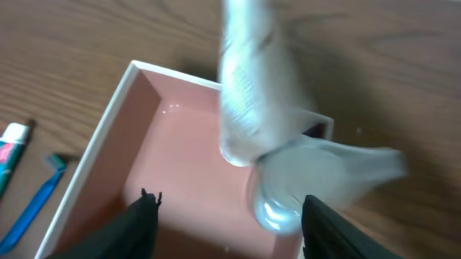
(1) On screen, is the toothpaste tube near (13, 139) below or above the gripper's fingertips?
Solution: above
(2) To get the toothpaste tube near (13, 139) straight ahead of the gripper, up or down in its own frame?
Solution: down
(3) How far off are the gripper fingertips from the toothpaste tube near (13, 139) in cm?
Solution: 31.2 cm
